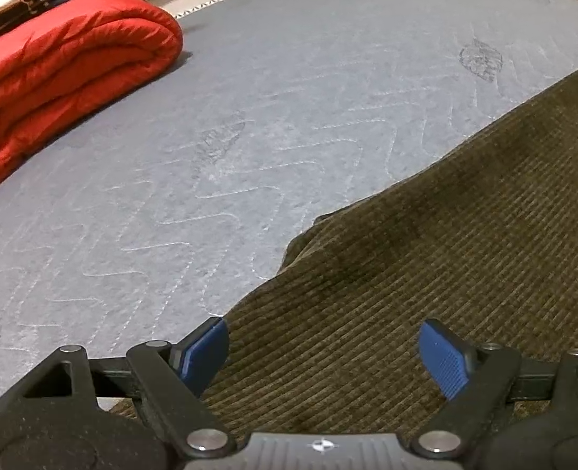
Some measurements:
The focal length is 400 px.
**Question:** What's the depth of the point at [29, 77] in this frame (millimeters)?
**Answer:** 618 millimeters.

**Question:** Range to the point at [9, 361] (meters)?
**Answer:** 0.345 meters.

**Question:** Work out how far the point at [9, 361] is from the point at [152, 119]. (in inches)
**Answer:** 18.3 inches.

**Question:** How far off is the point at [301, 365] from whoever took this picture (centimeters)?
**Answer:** 25.0 centimeters.

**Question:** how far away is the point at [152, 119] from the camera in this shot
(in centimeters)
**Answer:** 65.0 centimeters.

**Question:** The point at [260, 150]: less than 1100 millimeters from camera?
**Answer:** Yes.

